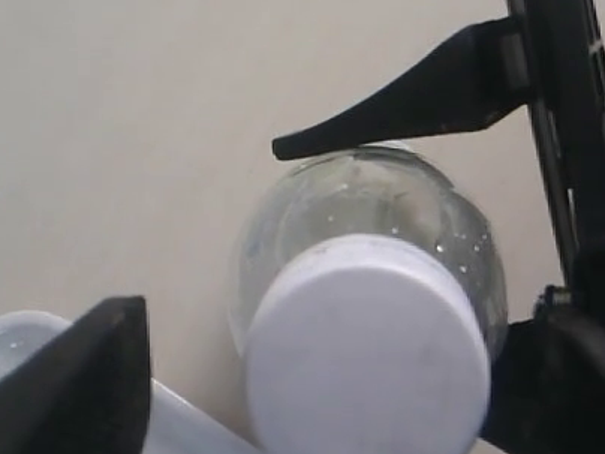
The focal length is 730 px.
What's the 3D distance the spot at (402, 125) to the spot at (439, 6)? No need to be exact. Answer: It comes to 20 cm.
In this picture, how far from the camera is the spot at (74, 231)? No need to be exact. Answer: I'd say 35 cm.
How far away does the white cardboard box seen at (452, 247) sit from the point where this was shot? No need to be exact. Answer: No white cardboard box in view, so I can't say.
